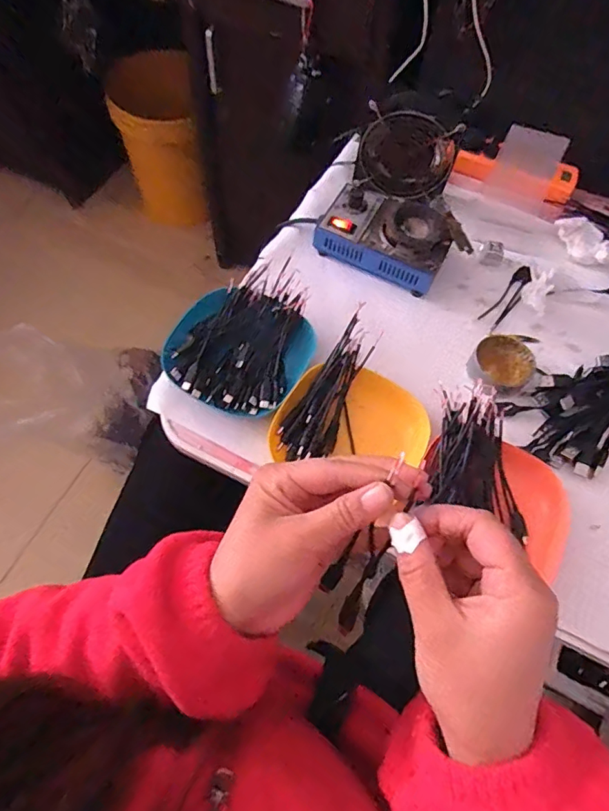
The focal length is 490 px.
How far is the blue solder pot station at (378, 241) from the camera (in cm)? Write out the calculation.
Edges: (325, 211), (443, 262)
Real size ≈ 15.2 cm
Apparent size = sqrt((443 - 325)^2 + (262 - 211)^2) = 129 px
Distance = focal length * real size / apparent size = 490 * 15.2 / 129 = 57.7 cm
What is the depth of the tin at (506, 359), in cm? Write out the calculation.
Edges: (466, 362), (536, 362)
Real size ≈ 7.6 cm
Apparent size = 536 - 466 = 70 px
Distance = focal length * real size / apparent size = 490 * 7.6 / 70 = 53.2 cm
